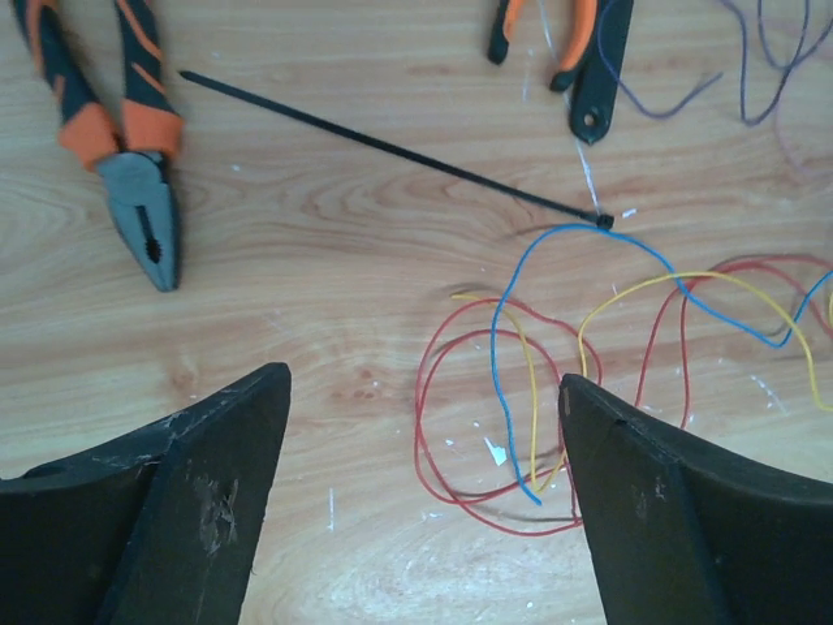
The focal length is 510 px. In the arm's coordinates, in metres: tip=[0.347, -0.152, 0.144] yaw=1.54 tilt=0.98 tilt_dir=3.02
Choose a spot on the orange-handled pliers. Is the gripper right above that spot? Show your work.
Orange-handled pliers: pixel (134, 172)
Where the gripper would land: (392, 373)
Gap right in the picture ~ -0.129 m
Gap up in the picture ~ 0.093 m
Picture right, in the arm's axes = (cos(yaw), sin(yaw)) = (cos(1.54), sin(1.54)) = (0.031, 1.000)
Picture up, in the arm's axes = (-sin(yaw), cos(yaw)) = (-1.000, 0.031)
Move = gap right * picture right + gap up * picture up = -0.129 * (0.031, 1.000) + 0.093 * (-1.000, 0.031) = (-0.097, -0.126) m
Target = tip + move = (0.347, -0.152) + (-0.097, -0.126) = (0.250, -0.278) m
Length of the move = sqrt((-0.097)**2 + (-0.126)**2) = 0.159 m
Lined up (within 0.02 m)? 0.159 >= 0.02, so no
